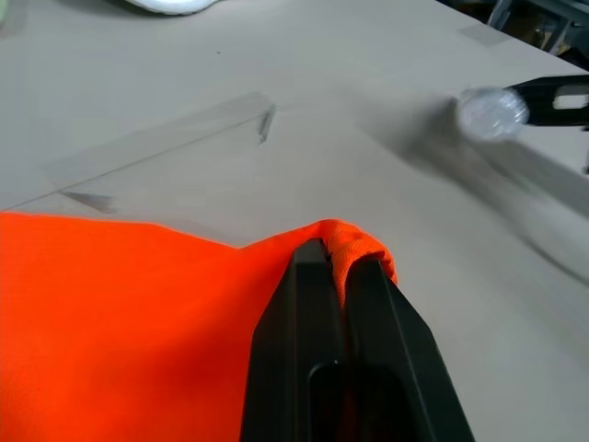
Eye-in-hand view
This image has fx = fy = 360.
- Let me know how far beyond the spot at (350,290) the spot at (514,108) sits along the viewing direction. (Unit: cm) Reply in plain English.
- In this image, the spot at (514,108) is behind the spot at (350,290) by roughly 19.7 cm.
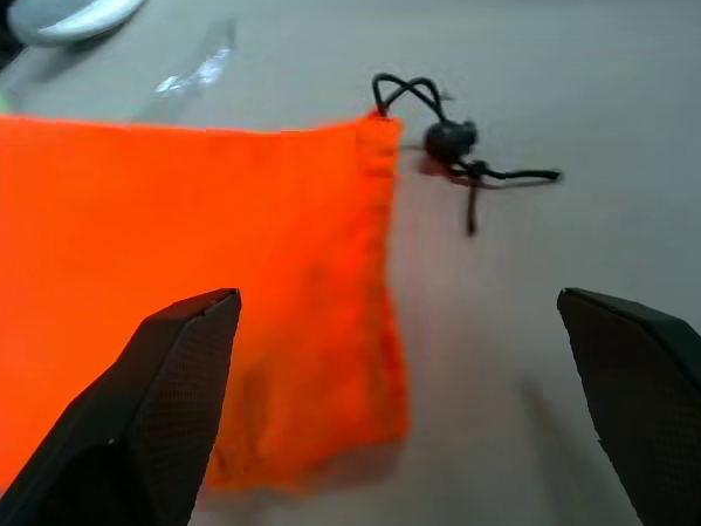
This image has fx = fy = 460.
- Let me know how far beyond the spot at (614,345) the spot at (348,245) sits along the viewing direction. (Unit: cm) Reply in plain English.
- In this image, the spot at (348,245) is behind the spot at (614,345) by roughly 8.0 cm.
